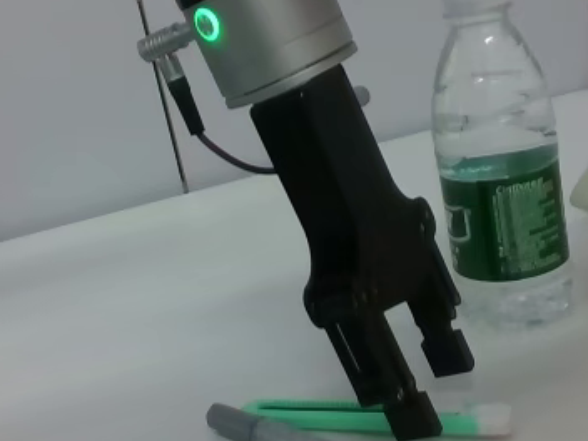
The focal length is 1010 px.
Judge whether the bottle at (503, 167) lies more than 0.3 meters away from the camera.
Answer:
Yes.
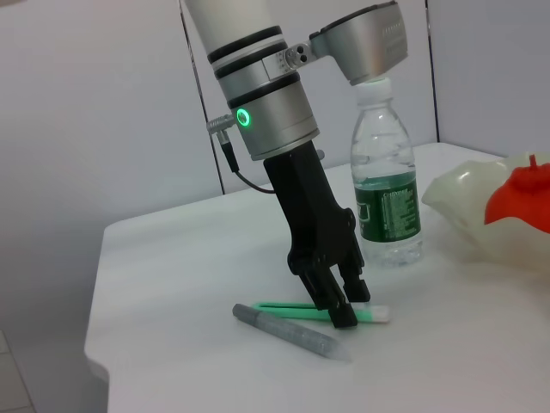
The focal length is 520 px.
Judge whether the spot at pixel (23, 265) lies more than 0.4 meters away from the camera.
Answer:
Yes.
